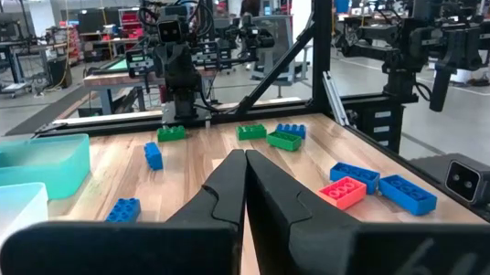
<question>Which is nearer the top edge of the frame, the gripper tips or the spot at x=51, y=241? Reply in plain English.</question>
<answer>The gripper tips are nearer the top of the frame than the spot at x=51, y=241.</answer>
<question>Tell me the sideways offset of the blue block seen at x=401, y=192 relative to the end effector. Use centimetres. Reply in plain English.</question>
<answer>Relative to the jaws, the side-to-side position of the blue block seen at x=401, y=192 is 22.3cm right.</answer>
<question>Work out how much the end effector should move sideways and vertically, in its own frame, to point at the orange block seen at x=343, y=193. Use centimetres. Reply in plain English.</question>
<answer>To center the orange block seen at x=343, y=193 on the tool axis, the gripper moves 15.0cm right and 17.9cm down.</answer>
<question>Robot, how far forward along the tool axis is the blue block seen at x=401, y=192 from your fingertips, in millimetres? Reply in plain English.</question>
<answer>The along-axis distance from the fingertips to the blue block seen at x=401, y=192 works out to 230mm.</answer>
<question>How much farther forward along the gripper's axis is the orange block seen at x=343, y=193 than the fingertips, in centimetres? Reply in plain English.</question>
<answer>Projected onto the approach axis, the distance from the fingertips to the orange block seen at x=343, y=193 comes to 23.7cm.</answer>
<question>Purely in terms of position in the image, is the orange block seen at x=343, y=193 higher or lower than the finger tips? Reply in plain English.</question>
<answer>The orange block seen at x=343, y=193 is lower in the image.</answer>
